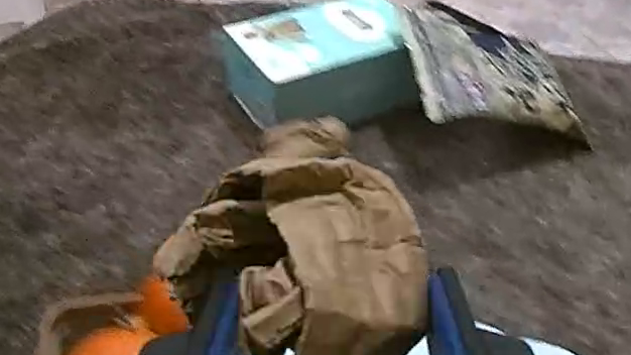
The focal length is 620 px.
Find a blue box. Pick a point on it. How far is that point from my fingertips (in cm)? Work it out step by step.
Where the fingertips would meet: at (337, 296), depth ~ 12.9 cm
Blue box: at (322, 58), depth ~ 34.3 cm
Forward = object depth - fingertip depth = 34.3 - 12.9 = 21.4 cm
Right of the fingertips ~ -0.7 cm
Down from the fingertips ~ -7.3 cm
Straight-line distance = sqrt(forward**2 + right**2 + down**2) = sqrt(21.4**2 + (-0.7)**2 + (-7.3)**2) = 22.6 cm
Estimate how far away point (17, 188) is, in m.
0.302
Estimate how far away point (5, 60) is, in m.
0.415
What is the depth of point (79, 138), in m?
0.345
